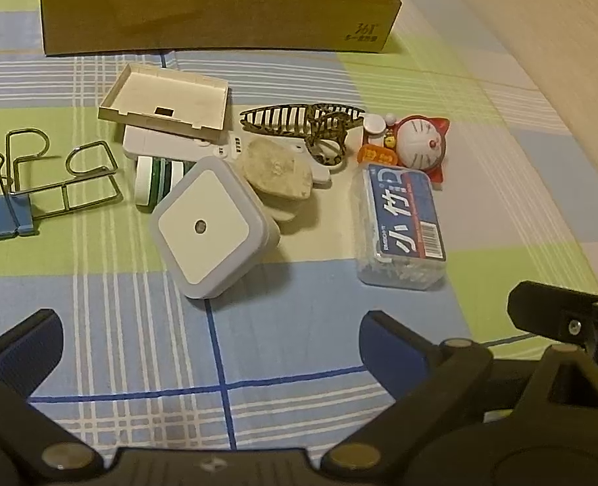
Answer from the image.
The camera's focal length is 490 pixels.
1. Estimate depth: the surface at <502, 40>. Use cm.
60.5cm
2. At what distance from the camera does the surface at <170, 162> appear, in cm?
29.5cm
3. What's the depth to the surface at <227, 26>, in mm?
394mm
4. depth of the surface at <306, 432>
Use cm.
25.4cm
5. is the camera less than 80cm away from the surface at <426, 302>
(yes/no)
yes
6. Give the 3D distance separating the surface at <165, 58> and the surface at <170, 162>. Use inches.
5.9in
